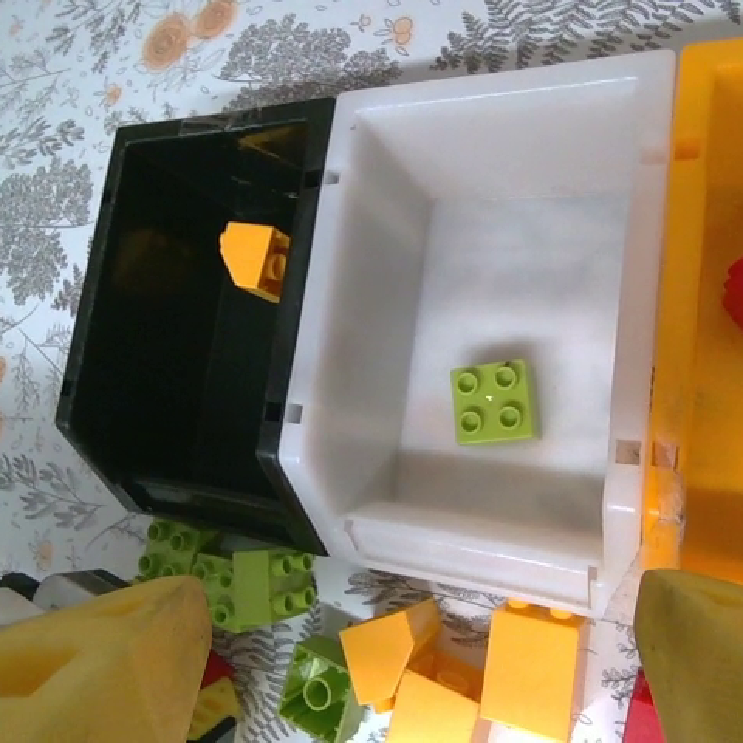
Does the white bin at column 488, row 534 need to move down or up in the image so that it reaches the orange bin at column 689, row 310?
Up
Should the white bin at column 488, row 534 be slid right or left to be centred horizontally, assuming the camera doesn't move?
Left
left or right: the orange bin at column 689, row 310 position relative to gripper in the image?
Right
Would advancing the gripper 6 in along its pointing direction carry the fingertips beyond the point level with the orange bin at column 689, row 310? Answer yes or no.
Yes
